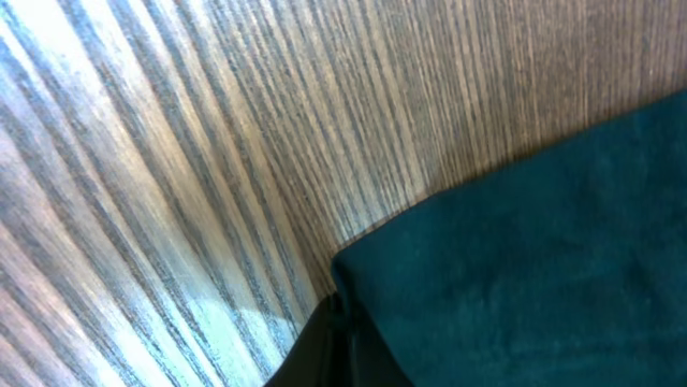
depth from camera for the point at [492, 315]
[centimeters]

~10.4 centimeters

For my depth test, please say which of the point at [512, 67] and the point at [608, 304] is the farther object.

The point at [608, 304]

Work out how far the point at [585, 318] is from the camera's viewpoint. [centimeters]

~11.1 centimeters

